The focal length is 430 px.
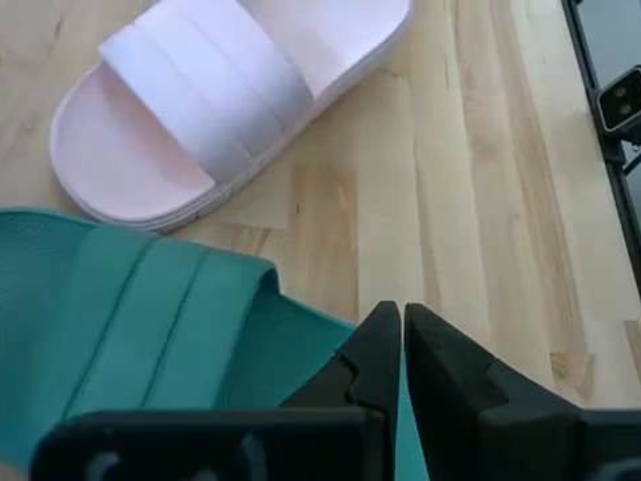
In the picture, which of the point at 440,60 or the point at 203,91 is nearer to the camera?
the point at 203,91

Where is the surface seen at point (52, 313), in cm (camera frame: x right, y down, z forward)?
(-11.0, 3.0, 18.9)

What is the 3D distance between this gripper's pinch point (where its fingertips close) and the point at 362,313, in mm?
140

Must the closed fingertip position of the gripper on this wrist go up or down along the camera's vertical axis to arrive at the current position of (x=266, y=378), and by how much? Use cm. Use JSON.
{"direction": "down", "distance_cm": 4.7}

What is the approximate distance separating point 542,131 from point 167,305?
32.0cm

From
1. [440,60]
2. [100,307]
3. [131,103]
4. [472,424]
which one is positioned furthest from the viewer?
[440,60]

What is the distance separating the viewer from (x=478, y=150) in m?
0.317

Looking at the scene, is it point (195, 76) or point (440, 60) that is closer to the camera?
point (195, 76)

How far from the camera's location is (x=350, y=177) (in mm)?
279

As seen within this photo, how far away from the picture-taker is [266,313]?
0.733 feet

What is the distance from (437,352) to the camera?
0.075m

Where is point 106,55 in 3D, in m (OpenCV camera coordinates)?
(-0.100, -0.087, 0.214)

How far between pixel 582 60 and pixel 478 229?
0.250m

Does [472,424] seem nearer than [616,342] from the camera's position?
Yes

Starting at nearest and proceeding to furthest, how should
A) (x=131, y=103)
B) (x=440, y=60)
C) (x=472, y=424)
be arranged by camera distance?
(x=472, y=424) < (x=131, y=103) < (x=440, y=60)

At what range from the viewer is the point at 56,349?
168mm

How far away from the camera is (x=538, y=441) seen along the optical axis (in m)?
0.039

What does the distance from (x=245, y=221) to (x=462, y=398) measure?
20.3 cm

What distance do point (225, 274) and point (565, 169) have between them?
0.958 feet

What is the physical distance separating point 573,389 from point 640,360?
0.068 m

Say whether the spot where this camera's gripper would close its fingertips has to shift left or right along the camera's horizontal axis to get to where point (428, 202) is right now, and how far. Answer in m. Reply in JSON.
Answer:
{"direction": "right", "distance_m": 0.052}

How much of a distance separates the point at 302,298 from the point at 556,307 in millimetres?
175

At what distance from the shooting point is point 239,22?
0.214 metres

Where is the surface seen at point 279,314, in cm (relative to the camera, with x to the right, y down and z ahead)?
(-2.0, 3.8, 22.6)

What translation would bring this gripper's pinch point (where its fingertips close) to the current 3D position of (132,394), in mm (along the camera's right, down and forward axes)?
(-86, 34, 49)

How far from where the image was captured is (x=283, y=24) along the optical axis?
296 millimetres

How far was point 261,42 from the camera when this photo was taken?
0.212 m
